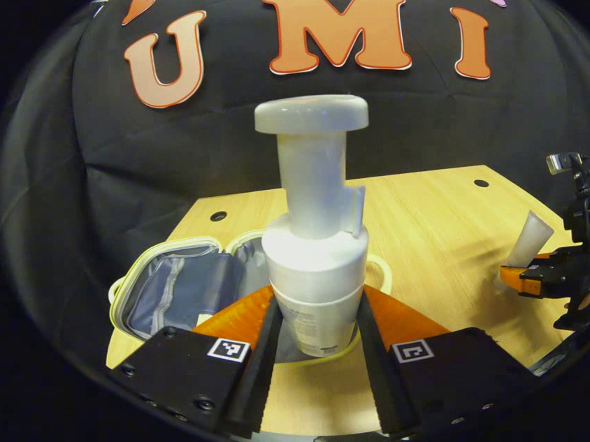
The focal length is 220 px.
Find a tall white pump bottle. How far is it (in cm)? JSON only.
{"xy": [317, 237], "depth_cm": 8.6}
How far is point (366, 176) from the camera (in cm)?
74.9
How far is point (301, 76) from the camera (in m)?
0.50
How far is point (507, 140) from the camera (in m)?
0.66
